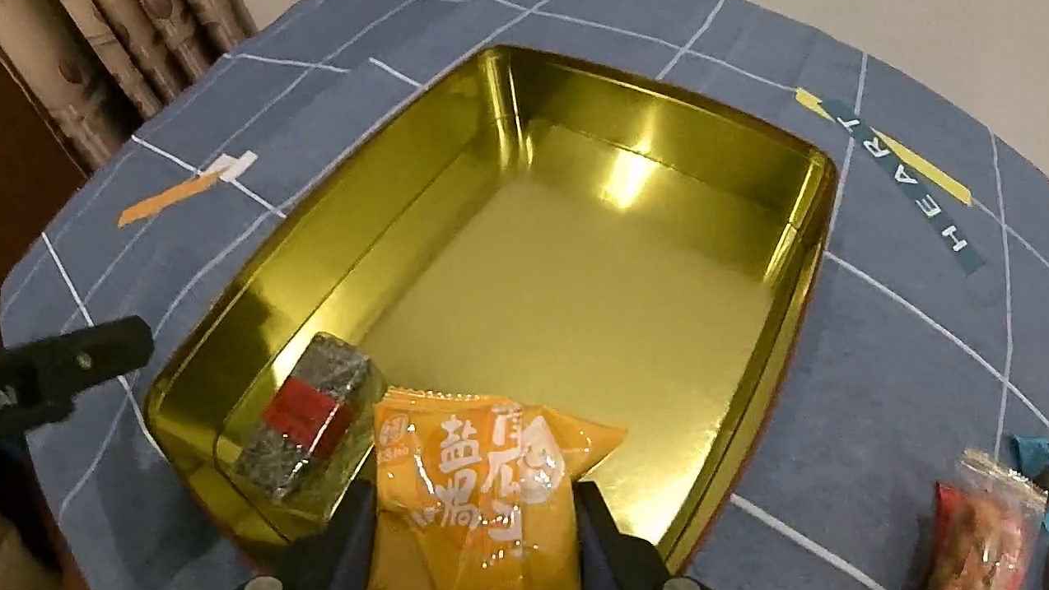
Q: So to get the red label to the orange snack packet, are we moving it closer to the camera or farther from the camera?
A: closer
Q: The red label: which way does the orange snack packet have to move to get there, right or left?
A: left
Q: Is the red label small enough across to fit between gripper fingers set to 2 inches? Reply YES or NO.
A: YES.
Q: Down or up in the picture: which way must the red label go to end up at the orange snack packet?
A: down
